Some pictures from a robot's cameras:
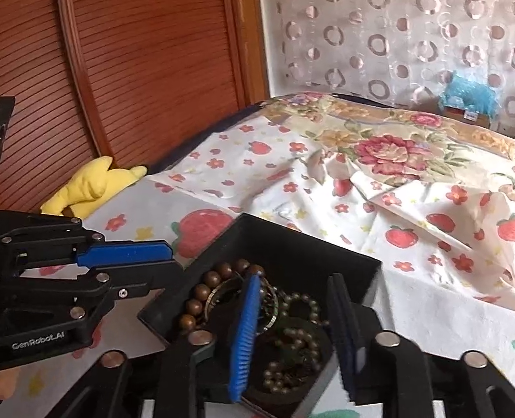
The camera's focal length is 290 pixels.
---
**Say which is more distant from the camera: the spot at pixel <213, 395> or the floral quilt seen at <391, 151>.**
The floral quilt seen at <391, 151>

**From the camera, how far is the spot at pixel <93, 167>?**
61.6 centimeters

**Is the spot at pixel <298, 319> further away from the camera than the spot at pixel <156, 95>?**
No

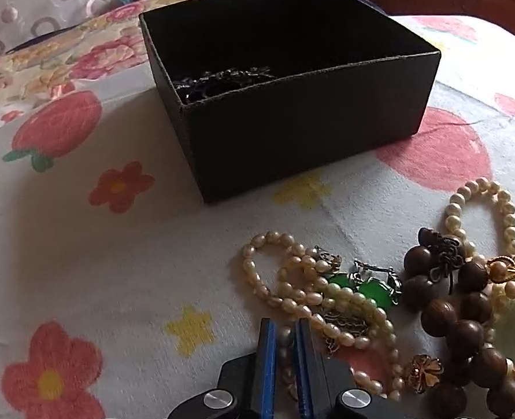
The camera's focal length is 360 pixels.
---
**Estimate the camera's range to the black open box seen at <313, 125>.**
15.2 centimeters

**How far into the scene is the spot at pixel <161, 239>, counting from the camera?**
15.6 centimeters

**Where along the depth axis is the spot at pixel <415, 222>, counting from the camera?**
15.4 centimeters

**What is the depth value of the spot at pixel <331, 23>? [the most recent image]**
21.8 centimeters

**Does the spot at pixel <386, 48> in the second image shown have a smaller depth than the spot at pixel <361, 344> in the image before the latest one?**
No

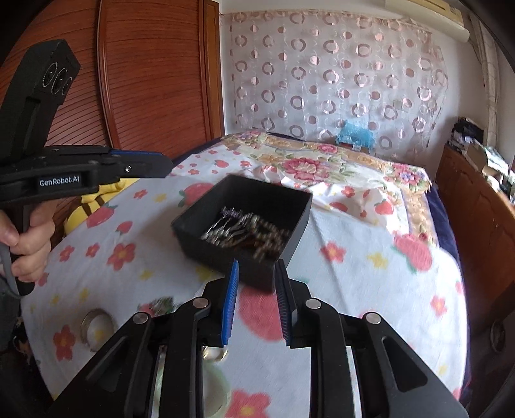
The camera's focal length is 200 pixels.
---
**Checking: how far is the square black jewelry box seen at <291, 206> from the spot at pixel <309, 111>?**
187.6 centimeters

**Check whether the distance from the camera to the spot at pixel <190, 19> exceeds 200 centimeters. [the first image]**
No

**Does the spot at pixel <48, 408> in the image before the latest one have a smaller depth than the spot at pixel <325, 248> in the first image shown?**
Yes

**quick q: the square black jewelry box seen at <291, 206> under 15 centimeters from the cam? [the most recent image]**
No

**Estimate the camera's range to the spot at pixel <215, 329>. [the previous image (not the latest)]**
12.9 centimeters

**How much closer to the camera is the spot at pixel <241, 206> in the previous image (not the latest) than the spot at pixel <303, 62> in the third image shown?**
127.1 centimeters

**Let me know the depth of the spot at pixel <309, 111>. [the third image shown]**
174.3 centimeters

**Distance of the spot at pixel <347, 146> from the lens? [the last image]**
157.1 centimeters

